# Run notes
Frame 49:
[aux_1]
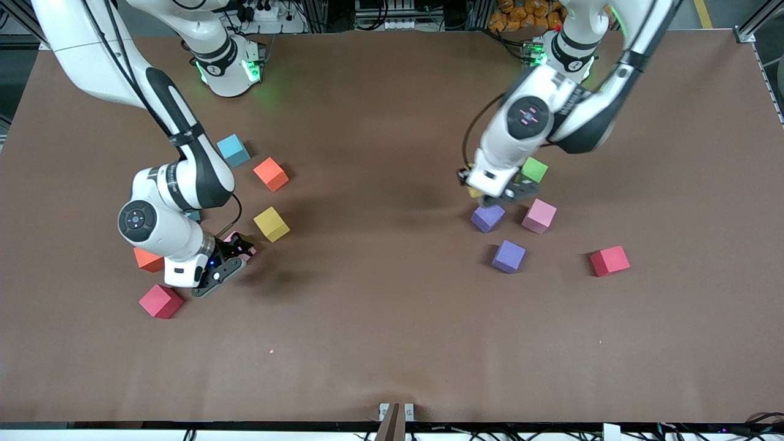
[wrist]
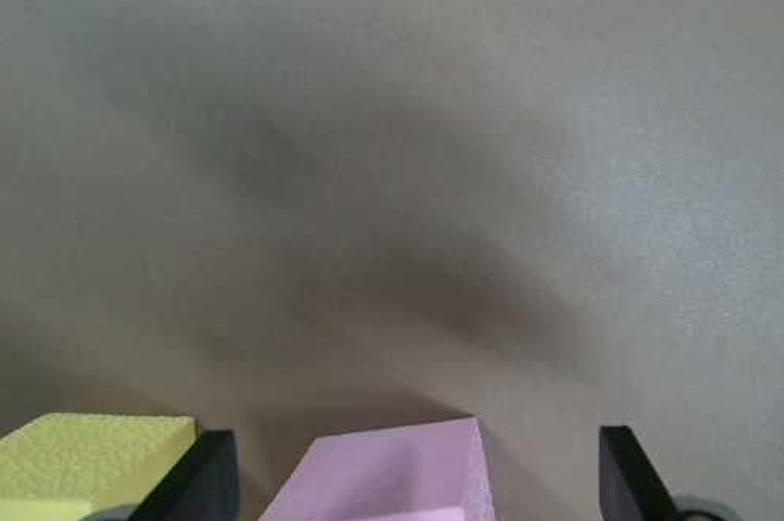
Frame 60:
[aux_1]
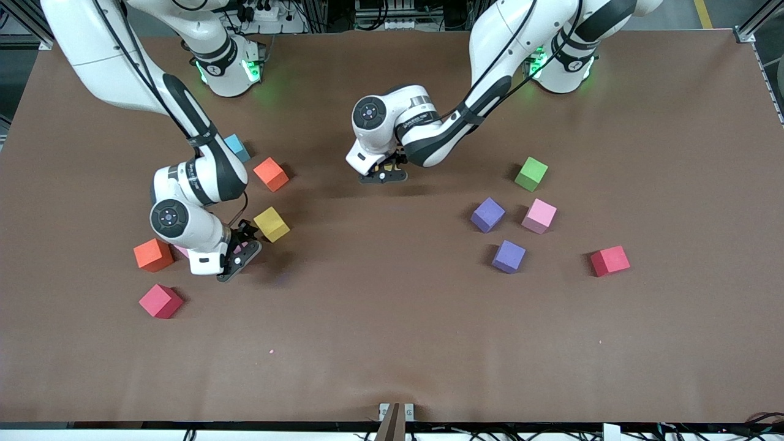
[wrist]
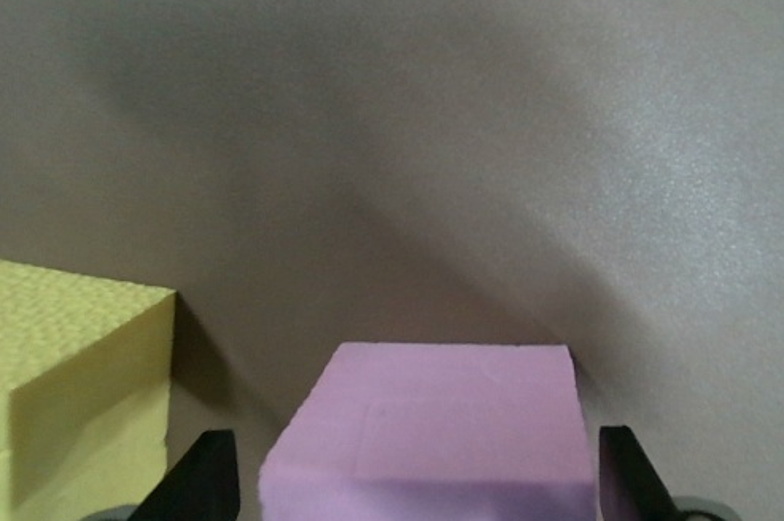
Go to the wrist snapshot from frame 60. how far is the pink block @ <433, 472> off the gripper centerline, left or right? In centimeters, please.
right by 0.6
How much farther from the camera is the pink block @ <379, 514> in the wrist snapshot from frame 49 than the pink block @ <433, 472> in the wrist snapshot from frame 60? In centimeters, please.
6.2
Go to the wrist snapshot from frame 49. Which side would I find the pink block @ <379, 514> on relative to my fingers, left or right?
left
